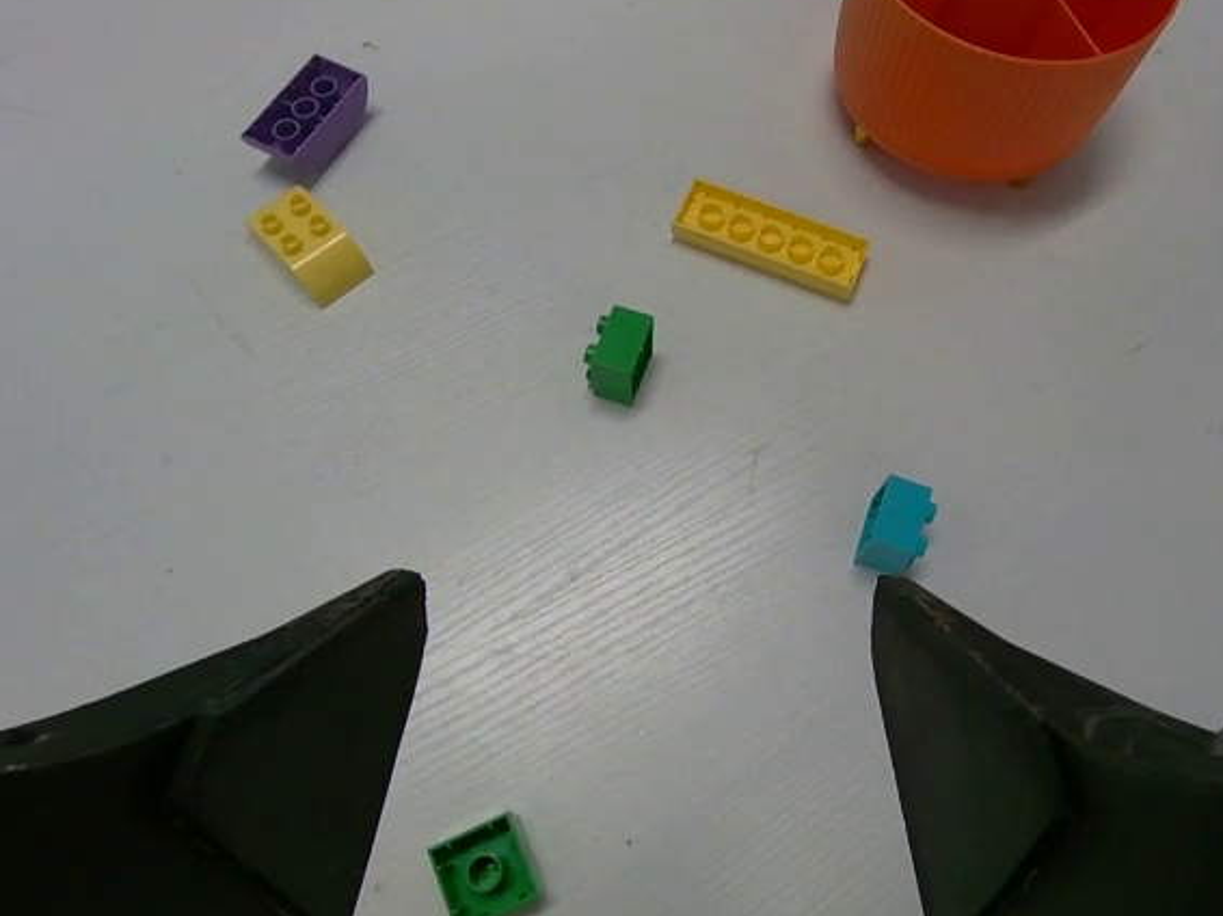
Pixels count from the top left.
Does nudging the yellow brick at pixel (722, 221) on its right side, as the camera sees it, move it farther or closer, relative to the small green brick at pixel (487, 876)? Closer.
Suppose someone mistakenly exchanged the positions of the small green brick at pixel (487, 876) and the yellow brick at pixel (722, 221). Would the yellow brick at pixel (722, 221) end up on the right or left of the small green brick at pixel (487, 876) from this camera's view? Left.
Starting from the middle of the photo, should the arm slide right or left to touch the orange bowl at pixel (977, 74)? Right.
